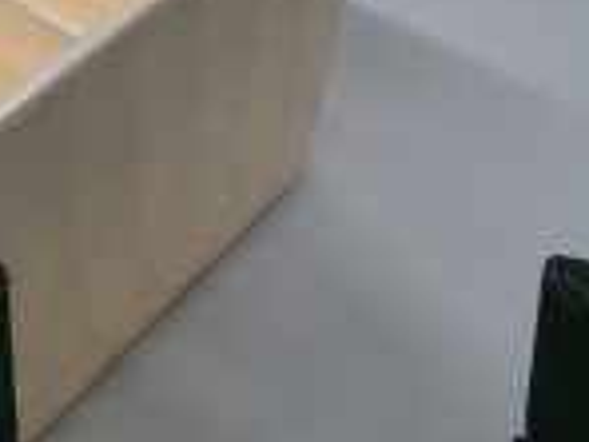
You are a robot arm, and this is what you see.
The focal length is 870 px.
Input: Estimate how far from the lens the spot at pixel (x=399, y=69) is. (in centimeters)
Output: Close to 24.3 centimeters.
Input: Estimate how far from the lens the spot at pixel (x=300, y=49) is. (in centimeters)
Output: Close to 16.9 centimeters.
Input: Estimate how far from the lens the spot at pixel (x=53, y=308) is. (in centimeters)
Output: Close to 14.0 centimeters.
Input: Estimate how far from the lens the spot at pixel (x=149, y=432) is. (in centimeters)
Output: Close to 17.1 centimeters.
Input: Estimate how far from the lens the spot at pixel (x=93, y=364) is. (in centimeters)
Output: Close to 16.7 centimeters.
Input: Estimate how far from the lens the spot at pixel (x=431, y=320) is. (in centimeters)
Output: Close to 19.4 centimeters.
